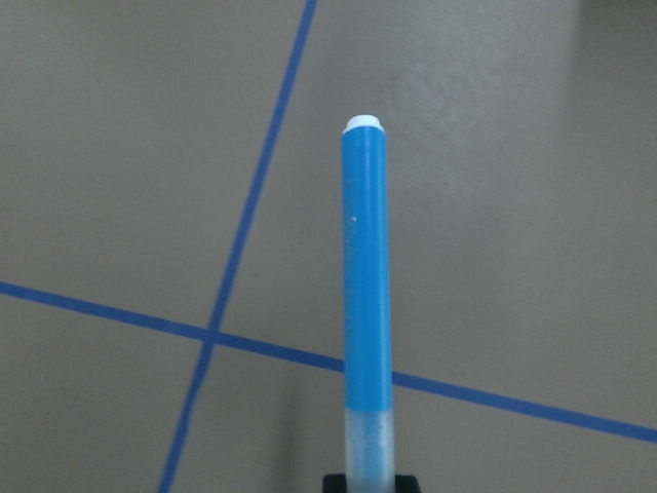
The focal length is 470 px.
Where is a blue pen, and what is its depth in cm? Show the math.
Location: (368, 354)
Endpoints: (344, 304), (390, 303)
Size in pixels = √((390 - 344)² + (304 - 303)²) = 46 px
Physical size ≈ 1.5 cm
Depth = focal length × physical size / size in pixels = 470 × 1.5 / 46 = 15.3 cm
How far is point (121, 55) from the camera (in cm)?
44.0
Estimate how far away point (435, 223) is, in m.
0.39
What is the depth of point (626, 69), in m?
0.40
